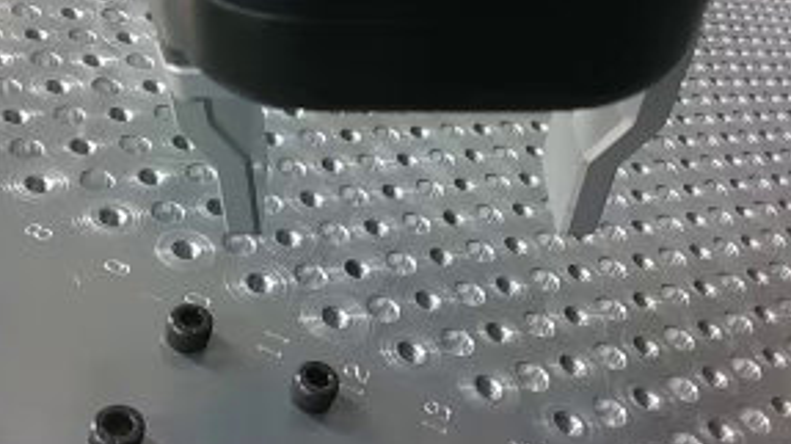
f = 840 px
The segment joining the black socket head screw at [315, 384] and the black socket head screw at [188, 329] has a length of 1.2 in.
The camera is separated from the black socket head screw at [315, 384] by 7.2 in.
